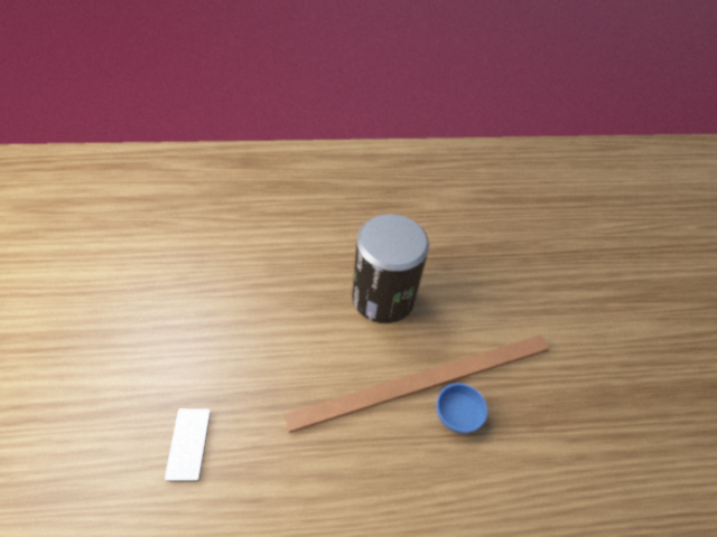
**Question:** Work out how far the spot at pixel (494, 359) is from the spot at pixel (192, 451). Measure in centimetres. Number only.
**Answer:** 32

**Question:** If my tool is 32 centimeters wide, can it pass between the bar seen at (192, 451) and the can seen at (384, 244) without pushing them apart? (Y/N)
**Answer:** N.

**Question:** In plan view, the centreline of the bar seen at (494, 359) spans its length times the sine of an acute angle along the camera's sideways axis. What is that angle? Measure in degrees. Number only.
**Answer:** 66

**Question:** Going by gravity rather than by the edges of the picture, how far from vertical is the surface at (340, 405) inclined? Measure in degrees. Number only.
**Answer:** 90

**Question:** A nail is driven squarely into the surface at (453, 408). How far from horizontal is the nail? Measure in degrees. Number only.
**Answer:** 90

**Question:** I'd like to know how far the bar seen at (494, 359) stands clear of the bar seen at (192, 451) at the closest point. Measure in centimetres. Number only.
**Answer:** 7

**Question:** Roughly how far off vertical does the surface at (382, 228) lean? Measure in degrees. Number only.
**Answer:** 90

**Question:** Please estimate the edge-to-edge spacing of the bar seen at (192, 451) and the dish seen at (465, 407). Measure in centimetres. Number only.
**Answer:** 23

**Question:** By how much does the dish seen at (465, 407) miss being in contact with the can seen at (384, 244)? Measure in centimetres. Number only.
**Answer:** 9

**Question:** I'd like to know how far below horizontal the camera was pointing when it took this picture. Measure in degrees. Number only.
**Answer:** 53

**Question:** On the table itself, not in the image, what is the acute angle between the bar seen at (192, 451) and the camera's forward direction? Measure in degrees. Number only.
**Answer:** 5

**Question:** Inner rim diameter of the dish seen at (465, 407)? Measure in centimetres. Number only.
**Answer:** 5

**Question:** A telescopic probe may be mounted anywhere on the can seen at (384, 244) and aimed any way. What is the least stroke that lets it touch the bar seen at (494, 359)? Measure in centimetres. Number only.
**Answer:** 7

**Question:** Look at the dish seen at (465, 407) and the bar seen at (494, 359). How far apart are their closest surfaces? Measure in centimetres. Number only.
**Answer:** 1

